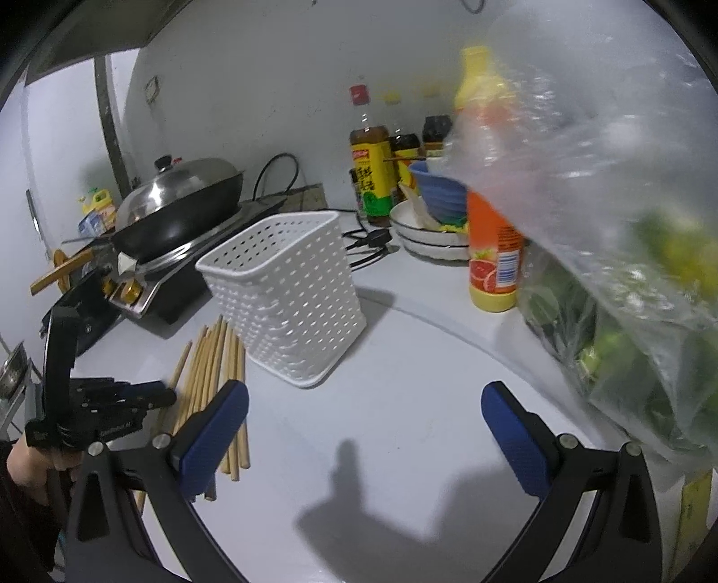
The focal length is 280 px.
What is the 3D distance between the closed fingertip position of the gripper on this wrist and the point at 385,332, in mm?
134

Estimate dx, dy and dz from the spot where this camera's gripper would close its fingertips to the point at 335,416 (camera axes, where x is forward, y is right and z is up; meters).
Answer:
(0.067, -0.022, -0.052)

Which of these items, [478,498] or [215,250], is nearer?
[478,498]

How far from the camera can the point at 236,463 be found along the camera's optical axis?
16.8 centimetres

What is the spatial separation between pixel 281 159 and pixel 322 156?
117mm

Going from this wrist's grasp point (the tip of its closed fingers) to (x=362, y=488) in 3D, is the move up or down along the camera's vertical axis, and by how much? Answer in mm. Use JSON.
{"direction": "down", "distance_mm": 83}

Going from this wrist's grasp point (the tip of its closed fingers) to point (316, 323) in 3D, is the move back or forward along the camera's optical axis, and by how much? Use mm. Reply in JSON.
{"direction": "forward", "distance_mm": 80}

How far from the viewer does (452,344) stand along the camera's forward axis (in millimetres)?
232

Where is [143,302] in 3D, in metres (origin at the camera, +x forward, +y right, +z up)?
(0.293, -0.305, -0.003)

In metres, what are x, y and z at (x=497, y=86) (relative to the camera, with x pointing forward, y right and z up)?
(0.099, 0.071, 0.114)

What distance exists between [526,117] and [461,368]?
0.184m

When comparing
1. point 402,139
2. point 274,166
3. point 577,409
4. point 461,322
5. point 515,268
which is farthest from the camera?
point 274,166

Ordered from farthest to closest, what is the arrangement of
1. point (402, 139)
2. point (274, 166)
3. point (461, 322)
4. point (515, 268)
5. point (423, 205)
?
point (274, 166) → point (402, 139) → point (423, 205) → point (461, 322) → point (515, 268)

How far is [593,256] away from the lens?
0.206 ft

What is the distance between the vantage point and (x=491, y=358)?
8.23 inches

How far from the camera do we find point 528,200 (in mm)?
74

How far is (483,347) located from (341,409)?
0.130 metres

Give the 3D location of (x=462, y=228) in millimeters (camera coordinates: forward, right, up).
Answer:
(260, 102, 74)

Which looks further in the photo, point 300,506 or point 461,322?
point 461,322

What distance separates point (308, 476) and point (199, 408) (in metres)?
0.135

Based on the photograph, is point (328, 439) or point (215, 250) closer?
point (328, 439)

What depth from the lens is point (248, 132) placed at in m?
0.569

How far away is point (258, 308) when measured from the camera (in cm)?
17.9

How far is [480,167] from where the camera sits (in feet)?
0.296

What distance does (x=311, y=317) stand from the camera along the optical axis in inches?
8.03

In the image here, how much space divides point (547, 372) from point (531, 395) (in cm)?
2.8

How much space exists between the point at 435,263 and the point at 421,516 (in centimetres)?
29.0
